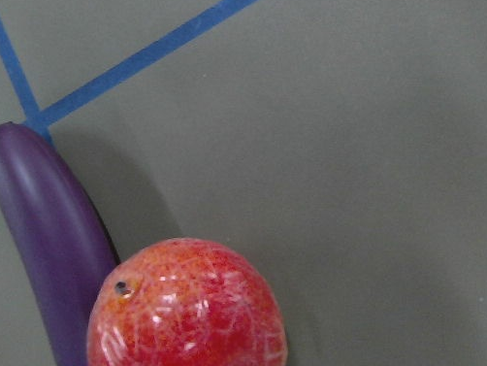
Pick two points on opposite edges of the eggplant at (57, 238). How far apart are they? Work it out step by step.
Physical size ≈ 4.2 cm
Opposite edges: (19, 253), (101, 223)
Size in the image = √((101 - 19)² + (253 - 223)²) = 87 px
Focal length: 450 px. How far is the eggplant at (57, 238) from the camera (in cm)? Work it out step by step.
Depth = focal length × physical size / size in the image = 450 × 4.2 / 87 = 21.7 cm
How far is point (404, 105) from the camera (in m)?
0.205
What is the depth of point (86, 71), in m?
0.254
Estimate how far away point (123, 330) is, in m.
0.163
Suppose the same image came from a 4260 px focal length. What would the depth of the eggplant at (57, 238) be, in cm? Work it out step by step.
Depth = focal length × physical size / size in the image = 4260 × 4.2 / 87 = 205.7 cm
